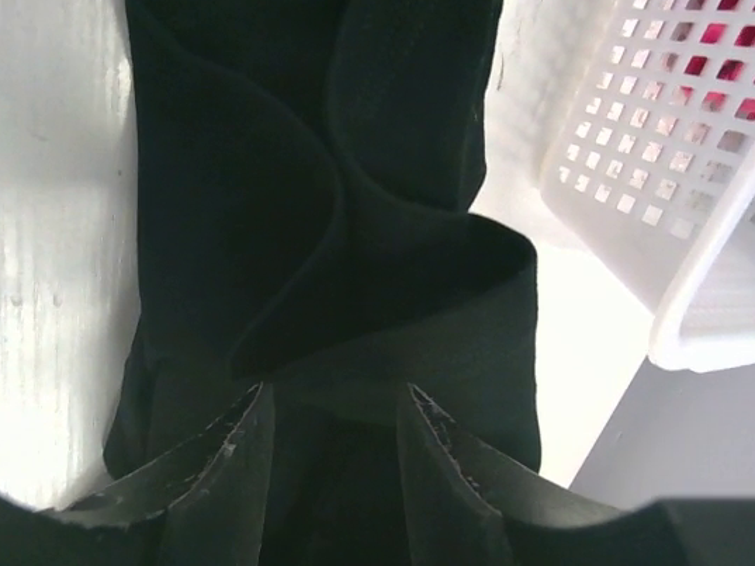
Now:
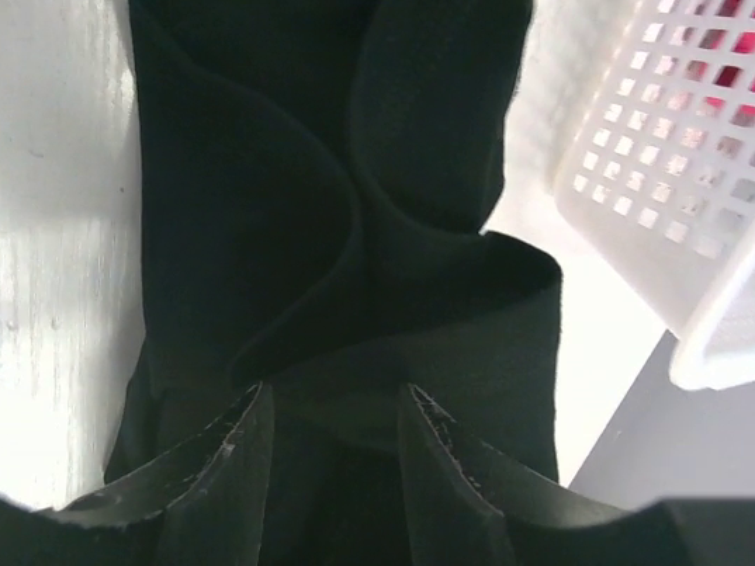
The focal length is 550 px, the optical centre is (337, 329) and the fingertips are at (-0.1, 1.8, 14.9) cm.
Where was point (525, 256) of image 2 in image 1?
[502, 238]
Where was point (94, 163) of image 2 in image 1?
[94, 146]
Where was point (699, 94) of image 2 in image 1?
[671, 84]
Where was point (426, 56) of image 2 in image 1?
[400, 43]
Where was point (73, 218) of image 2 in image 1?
[75, 198]
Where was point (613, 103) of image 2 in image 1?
[593, 96]
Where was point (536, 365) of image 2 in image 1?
[516, 346]
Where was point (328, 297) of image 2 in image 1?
[313, 272]
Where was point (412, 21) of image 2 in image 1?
[386, 9]
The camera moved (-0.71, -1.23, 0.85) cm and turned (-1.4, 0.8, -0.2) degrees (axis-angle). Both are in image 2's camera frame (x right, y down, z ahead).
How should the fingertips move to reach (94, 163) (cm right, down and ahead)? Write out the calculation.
Same point in image 1: (94, 146)
Lens distortion: small
Corrected for the turn = (94, 146) rotated by (1.4, -0.8, 0.2) degrees = (83, 129)
Parallax in y = 129 − 163 = -34 px
Pixels from centre = 129 − 329 = -200 px
Depth = (focal length × move down − pixels from centre × move ahead) / parallax = (550 × (-1.23) − (-200) × 0.85) / (-34) = (-676.5 − (-170)) / (-34) = -506.5 / (-34) = 14.9 cm
Right of the camera = (x − centre x) × depth / focal length = (94 − 337) × 14.9 / 550 = -6.6 cm
Down from the camera = (y − centre y) × depth / focal length = (163 − 329) × 14.9 / 550 = -4.5 cm
Offset = (right, down, depth) − fingertips = (-6.6, -4.5, 14.9) − (-0.1, 1.8, 14.9) = (-6.5, -6.3, 0.0) cm
Between the fingers? no
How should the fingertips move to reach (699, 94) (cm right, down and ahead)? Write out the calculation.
Same point in image 1: (671, 84)
Lens distortion: small
Corrected for the turn = (671, 84) rotated by (1.4, -0.8, 0.2) degrees = (665, 71)
Parallax in x = 665 − 699 = -34 px
Pixels from centre = 665 − 337 = 328 px
Depth = (focal length × move right − pixels from centre × move ahead) / parallax = (550 × (-0.71) − 328 × 0.85) / (-34) = (-390.5 − 278.8) / (-34) = -669.3 / (-34) = 19.7 cm
Right of the camera ≈ 13.1 cm
Down from the camera ≈ -8.5 cm
Offset = (right, down, depth) − fingertips = (13.1, -8.5, 19.7) − (-0.1, 1.8, 14.9) = (13.2, -10.3, 4.8) cm
Between the fingers? no
